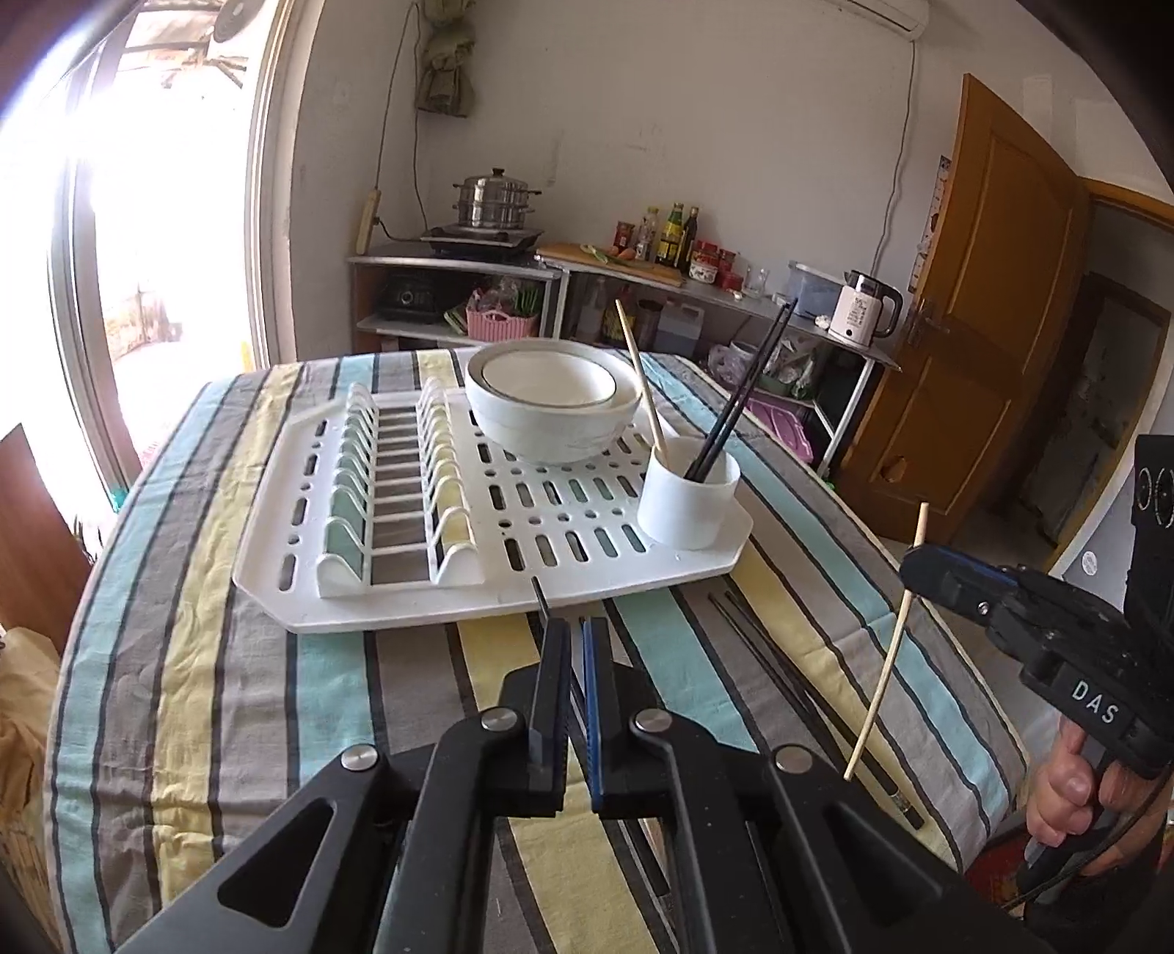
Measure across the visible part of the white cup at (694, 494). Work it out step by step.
Actual size ≈ 6.6 cm
Edges: (645, 480), (730, 506)
Size in pixels = √((730 − 645)² + (506 − 480)²) = 89 px
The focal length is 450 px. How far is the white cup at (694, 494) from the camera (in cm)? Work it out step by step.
Depth = focal length × actual size ÷ size in pixels = 450 × 6.6 ÷ 89 = 33.4 cm
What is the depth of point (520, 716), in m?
0.081
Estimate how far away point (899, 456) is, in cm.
142.0
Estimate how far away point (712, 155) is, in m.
1.212
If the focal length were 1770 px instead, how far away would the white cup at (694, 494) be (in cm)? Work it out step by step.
Depth = focal length × actual size ÷ size in pixels = 1770 × 6.6 ÷ 89 = 131.3 cm
